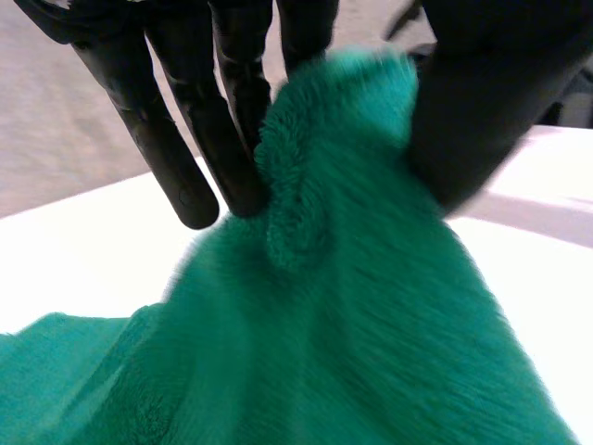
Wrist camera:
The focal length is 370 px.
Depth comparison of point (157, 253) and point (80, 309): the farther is point (157, 253).
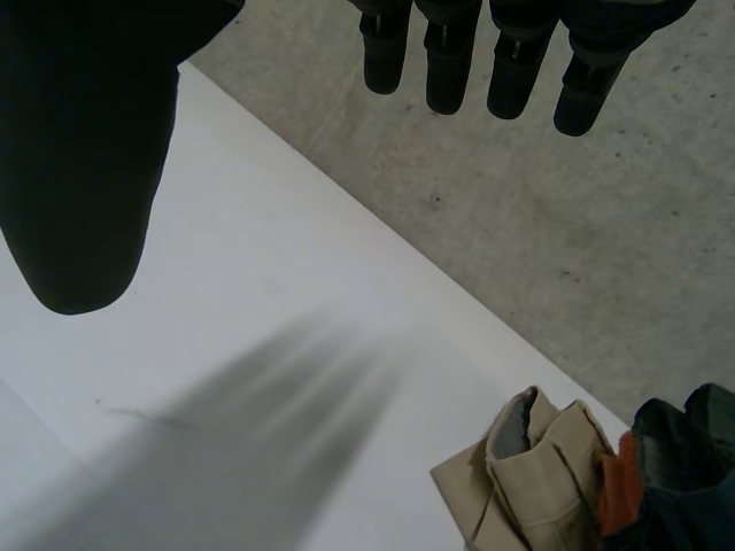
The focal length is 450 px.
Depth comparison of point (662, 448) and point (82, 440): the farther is point (662, 448).
